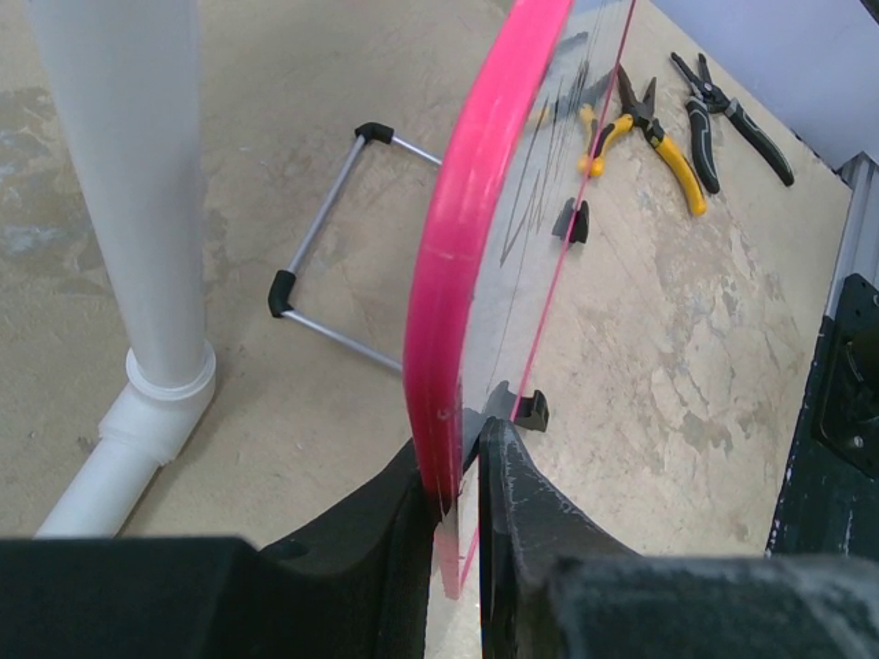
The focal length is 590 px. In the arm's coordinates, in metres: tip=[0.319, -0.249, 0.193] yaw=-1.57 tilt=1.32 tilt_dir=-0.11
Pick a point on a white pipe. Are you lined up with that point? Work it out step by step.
White pipe: at (116, 44)
Where the gripper would land, going straight down: (343, 526)
Error right in the picture ~ -0.084 m
Error up in the picture ~ 0.048 m
Picture right, in the arm's axes = (cos(yaw), sin(yaw)) = (cos(-1.57), sin(-1.57)) = (0.001, -1.000)
Picture up, in the arm's axes = (-sin(yaw), cos(yaw)) = (1.000, 0.001)
Move = error right * picture right + error up * picture up = -0.084 * (0.001, -1.000) + 0.048 * (1.000, 0.001) = (0.048, 0.084) m
Goal = tip + move = (0.319, -0.249) + (0.048, 0.084) = (0.367, -0.165) m
Length of the move = sqrt(0.048**2 + 0.084**2) = 0.097 m
Lined up (within 0.02 m)? 0.097 >= 0.02, so no
